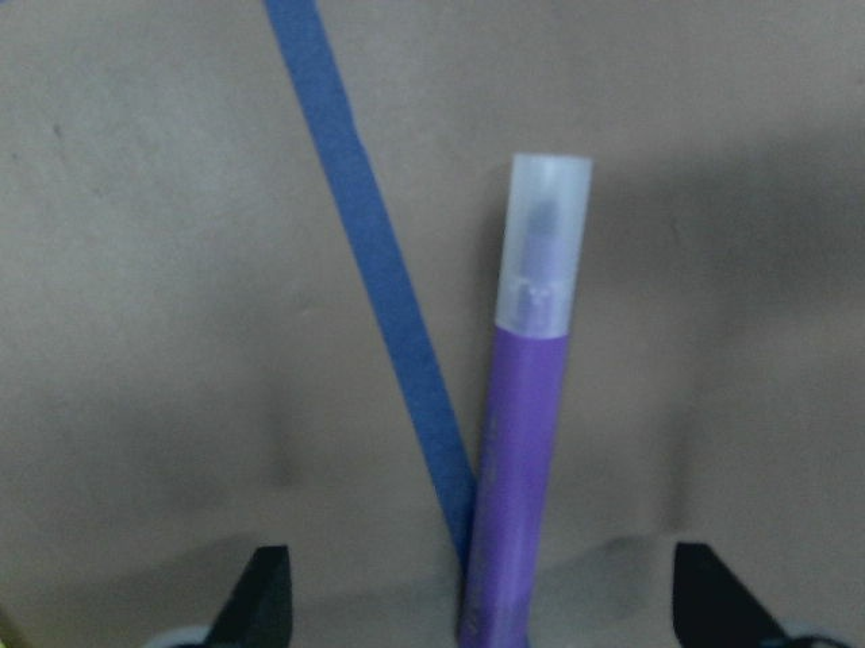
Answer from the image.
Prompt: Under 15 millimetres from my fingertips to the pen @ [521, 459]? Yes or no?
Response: no

